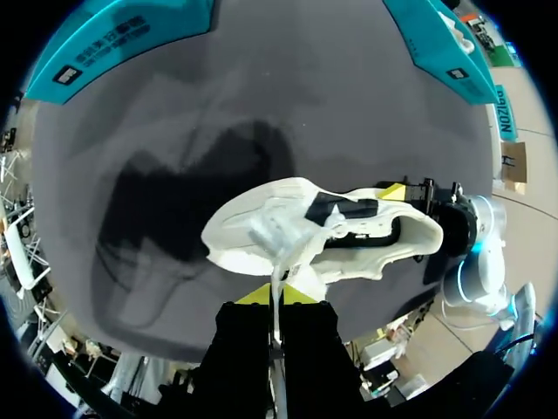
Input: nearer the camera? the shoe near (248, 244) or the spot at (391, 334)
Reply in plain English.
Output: Measured from the camera, the closer of the shoe near (248, 244) and the spot at (391, 334) is the shoe near (248, 244).
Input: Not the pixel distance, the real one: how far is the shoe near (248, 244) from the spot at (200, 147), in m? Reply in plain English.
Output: The distance of the shoe near (248, 244) from the spot at (200, 147) is about 0.135 meters.
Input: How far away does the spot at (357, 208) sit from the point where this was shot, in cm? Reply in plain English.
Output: From the lens, the spot at (357, 208) is about 18.4 centimeters away.
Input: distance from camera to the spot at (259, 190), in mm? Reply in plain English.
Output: Along the camera's viewing axis, the spot at (259, 190) is 219 millimeters out.
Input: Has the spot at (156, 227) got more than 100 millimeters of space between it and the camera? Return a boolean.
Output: true
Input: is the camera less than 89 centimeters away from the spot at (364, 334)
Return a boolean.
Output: true
